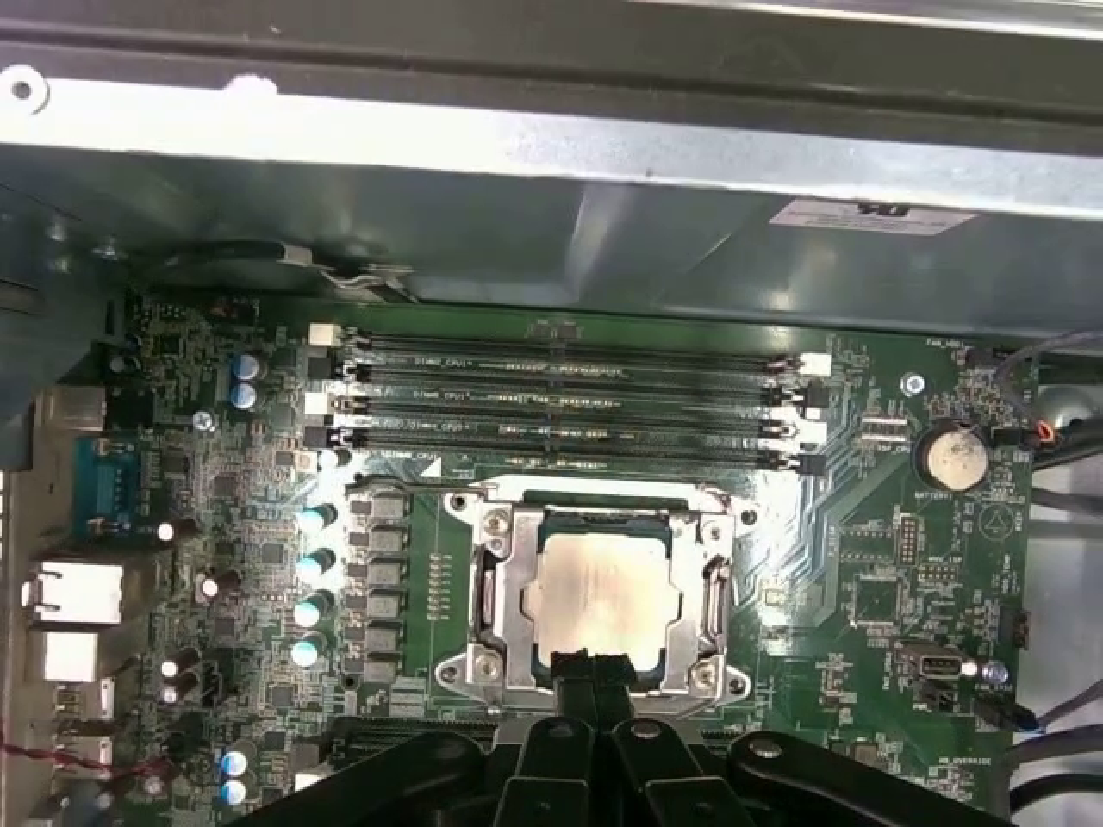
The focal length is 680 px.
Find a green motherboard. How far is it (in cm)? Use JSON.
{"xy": [312, 443], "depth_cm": 20.2}
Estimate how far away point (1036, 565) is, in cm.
24.5
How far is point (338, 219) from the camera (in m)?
0.152
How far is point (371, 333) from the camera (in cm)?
21.7
